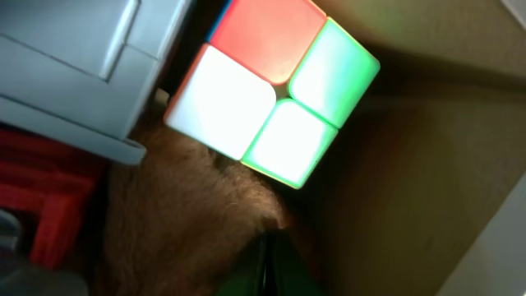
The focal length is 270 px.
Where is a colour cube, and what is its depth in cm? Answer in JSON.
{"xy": [276, 45], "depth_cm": 7.5}
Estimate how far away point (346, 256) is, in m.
0.094
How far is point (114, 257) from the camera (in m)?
0.083
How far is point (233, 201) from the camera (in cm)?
9.2
